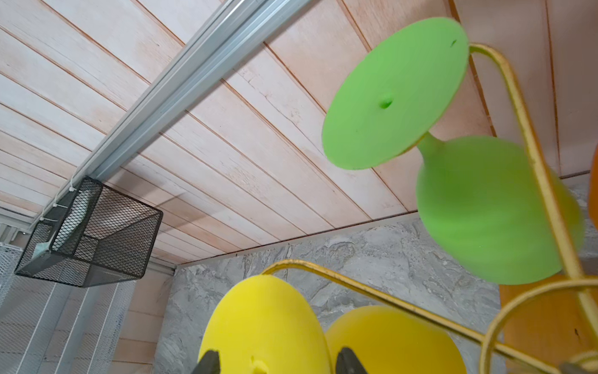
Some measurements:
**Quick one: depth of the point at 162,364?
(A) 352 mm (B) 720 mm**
B

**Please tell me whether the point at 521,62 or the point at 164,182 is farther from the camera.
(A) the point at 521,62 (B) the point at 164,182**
B

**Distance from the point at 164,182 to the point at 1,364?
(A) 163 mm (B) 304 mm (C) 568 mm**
C

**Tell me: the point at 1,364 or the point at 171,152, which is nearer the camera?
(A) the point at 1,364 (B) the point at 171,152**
B

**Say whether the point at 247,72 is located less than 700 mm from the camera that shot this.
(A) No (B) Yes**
B

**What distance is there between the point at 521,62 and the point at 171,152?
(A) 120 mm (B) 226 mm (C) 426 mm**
C

